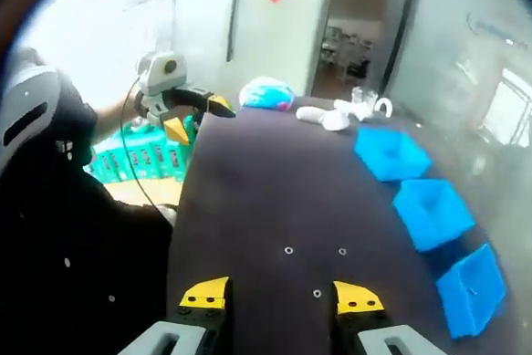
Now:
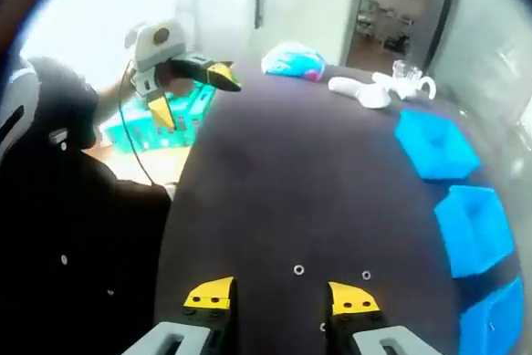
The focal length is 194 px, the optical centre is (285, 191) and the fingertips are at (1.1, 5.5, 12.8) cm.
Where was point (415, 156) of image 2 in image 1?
[372, 164]
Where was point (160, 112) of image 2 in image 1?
[175, 129]
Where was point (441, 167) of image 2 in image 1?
[396, 170]
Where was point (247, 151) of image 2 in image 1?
[237, 167]
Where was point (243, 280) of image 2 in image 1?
[238, 280]
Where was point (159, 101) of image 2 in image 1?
[173, 121]
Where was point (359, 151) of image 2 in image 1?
[325, 165]
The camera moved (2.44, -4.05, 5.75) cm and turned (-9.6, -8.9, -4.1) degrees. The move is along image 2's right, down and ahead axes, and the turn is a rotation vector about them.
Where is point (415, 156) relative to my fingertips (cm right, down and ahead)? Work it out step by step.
Match in image 1: (372, 164)
Lens distortion: too large to triangulate
Depth ≈ 25.7 cm
Right of the camera ≈ 20.8 cm
Down from the camera ≈ -5.6 cm
From the fingertips = (right, down, depth) − fingertips = (20.8, -5.6, 25.7) − (1.1, 5.5, 12.8) = (19.7, -11.1, 12.9) cm
Would closing now pinch that exact spot? no
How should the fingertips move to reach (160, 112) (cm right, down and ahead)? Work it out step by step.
Match in image 1: (175, 129)
Lens distortion: too large to triangulate
Depth ≈ 15.1 cm
Right of the camera ≈ -12.5 cm
Down from the camera ≈ -7.8 cm
From the fingertips = (right, down, depth) − fingertips = (-12.5, -7.8, 15.1) − (1.1, 5.5, 12.8) = (-13.6, -13.3, 2.3) cm
Would closing now pinch that exact spot? no
